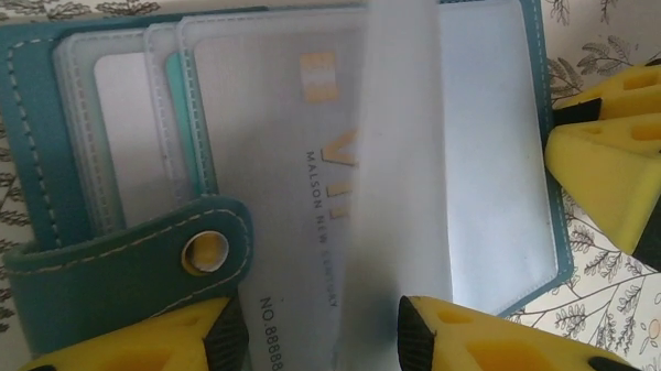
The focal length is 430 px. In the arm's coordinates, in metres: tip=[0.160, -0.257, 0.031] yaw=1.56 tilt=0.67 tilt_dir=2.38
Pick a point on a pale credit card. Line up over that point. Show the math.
Pale credit card: pixel (277, 204)
Spot straight below the gripper: (297, 302)
Error right in the picture ~ -0.005 m
Error up in the picture ~ 0.025 m
Picture right, in the arm's axes = (cos(yaw), sin(yaw)) = (cos(1.56), sin(1.56)) = (0.011, 1.000)
Picture up, in the arm's axes = (-sin(yaw), cos(yaw)) = (-1.000, 0.011)
Move = error right * picture right + error up * picture up = -0.005 * (0.011, 1.000) + 0.025 * (-1.000, 0.011) = (-0.025, -0.005) m
New position = tip + move = (0.160, -0.257) + (-0.025, -0.005) = (0.135, -0.262) m
Length of the move = sqrt((-0.025)**2 + (-0.005)**2) = 0.025 m
Lined up already (within 0.02 m)? 0.025 >= 0.02, so no
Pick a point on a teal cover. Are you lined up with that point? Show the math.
Teal cover: pixel (22, 115)
Spot straight below the gripper: (297, 302)
Error right in the picture ~ -0.056 m
Error up in the picture ~ 0.043 m
Picture right, in the arm's axes = (cos(yaw), sin(yaw)) = (cos(1.56), sin(1.56)) = (0.011, 1.000)
Picture up, in the arm's axes = (-sin(yaw), cos(yaw)) = (-1.000, 0.011)
Move = error right * picture right + error up * picture up = -0.056 * (0.011, 1.000) + 0.043 * (-1.000, 0.011) = (-0.044, -0.056) m
New position = tip + move = (0.160, -0.257) + (-0.044, -0.056) = (0.116, -0.313) m
Length of the move = sqrt((-0.044)**2 + (-0.056)**2) = 0.071 m
Lined up (within 0.02 m)? 0.071 >= 0.02, so no
